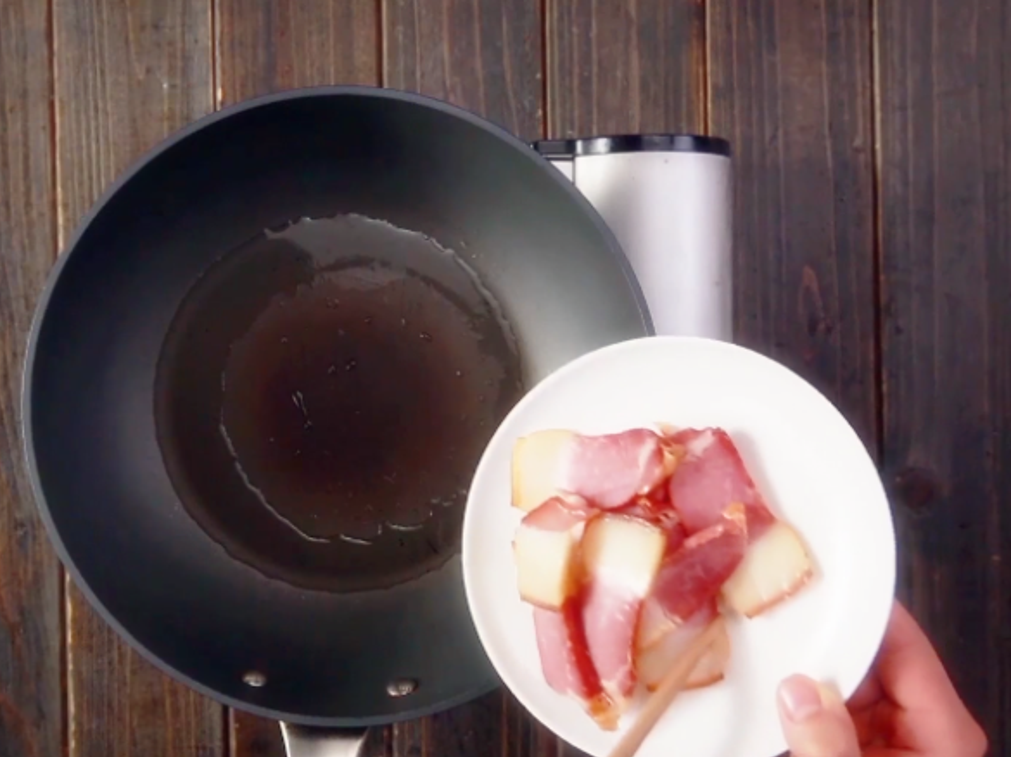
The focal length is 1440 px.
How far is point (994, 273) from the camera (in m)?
0.774
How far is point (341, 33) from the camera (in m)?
0.773
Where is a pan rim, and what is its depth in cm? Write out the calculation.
Location: (82, 235)
Edges: (139, 650), (403, 90)
Size in pixels = √((403 − 139)² + (650 − 90)²) = 619 px
True size ≈ 28.1 cm
Distance = focal length × true size ÷ size in pixels = 1440 × 28.1 ÷ 619 = 65.4 cm
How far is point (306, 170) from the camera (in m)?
0.729
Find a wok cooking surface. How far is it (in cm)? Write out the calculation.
Location: (247, 400)
Edges: (180, 680), (429, 99)
Size in pixels = √((429 − 180)² + (680 − 99)²) = 632 px
True size ≈ 32.4 cm
Distance = focal length × true size ÷ size in pixels = 1440 × 32.4 ÷ 632 = 73.8 cm
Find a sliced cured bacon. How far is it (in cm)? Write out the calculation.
Location: (643, 555)
Edges: (536, 638), (747, 476)
Size in pixels = √((747 − 536)² + (638 − 476)²) = 266 px
True size ≈ 11.1 cm
Distance = focal length × true size ÷ size in pixels = 1440 × 11.1 ÷ 266 = 60.1 cm
